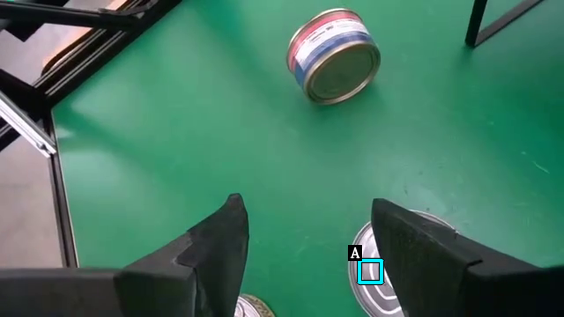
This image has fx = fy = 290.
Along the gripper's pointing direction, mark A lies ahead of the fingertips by 2.8 in.
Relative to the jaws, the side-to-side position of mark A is 2.0 in right.
